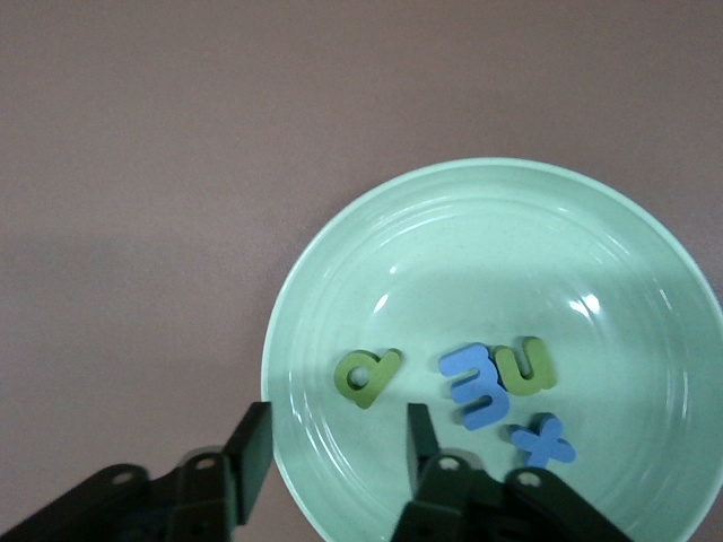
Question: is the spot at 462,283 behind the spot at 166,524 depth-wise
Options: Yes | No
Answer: Yes

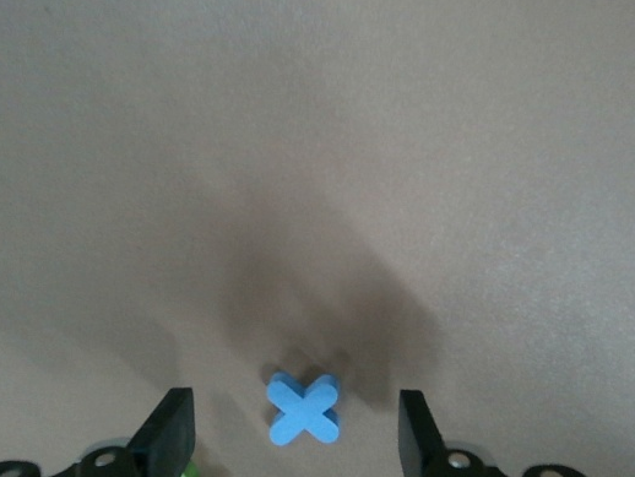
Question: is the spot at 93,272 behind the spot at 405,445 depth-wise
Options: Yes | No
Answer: Yes

